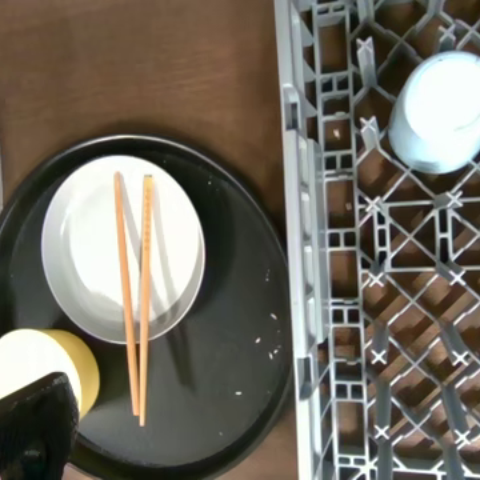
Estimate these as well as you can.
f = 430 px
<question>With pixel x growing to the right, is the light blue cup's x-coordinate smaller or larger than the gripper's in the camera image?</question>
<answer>Larger</answer>
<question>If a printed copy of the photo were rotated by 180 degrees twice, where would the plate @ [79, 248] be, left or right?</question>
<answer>Left</answer>
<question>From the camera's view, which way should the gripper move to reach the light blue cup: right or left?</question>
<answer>Right</answer>
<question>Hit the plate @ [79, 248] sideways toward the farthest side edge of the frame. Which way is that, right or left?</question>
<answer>Right</answer>
